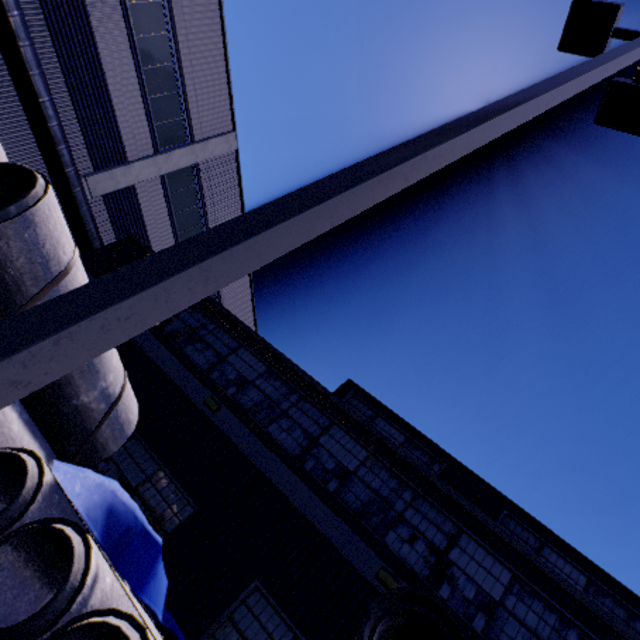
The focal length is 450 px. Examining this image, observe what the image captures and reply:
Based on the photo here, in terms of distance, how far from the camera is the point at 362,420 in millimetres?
12041

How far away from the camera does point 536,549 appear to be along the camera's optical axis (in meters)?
13.0

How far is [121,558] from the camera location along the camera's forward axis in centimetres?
596

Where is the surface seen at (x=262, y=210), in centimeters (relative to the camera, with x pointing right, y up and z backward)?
(-25, 50, -199)

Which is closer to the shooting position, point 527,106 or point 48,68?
point 527,106

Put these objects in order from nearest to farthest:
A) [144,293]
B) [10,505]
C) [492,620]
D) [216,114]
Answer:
[144,293]
[10,505]
[492,620]
[216,114]

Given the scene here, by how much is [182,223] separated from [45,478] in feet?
64.8

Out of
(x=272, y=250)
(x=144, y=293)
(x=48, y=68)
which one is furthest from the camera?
(x=48, y=68)

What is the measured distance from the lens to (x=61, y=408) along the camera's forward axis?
27.1ft

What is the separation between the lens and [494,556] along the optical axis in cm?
1001

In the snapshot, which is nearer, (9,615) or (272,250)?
(272,250)

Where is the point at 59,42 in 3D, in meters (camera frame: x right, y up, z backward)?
(-9.09, 9.74, -15.34)

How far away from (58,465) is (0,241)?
2.97m

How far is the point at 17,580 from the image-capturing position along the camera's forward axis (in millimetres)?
4891

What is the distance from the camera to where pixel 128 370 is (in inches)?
527

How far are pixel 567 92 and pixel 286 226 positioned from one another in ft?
10.9

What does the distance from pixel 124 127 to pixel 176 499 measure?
15018 millimetres

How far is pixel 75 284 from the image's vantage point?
24.3 feet

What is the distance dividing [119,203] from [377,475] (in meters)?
16.2

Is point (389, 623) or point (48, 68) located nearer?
point (389, 623)

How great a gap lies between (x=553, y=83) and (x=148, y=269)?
12.1 feet

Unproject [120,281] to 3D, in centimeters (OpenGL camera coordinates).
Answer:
(-70, 15, -163)

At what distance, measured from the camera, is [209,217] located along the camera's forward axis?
79.1 ft
